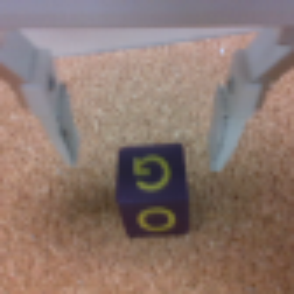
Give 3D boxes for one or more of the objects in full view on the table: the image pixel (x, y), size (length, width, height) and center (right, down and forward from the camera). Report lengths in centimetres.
1. purple letter cube: [152, 194], [3.5, 3.4, 3.6], [0.4, 2.4, 19.5] cm

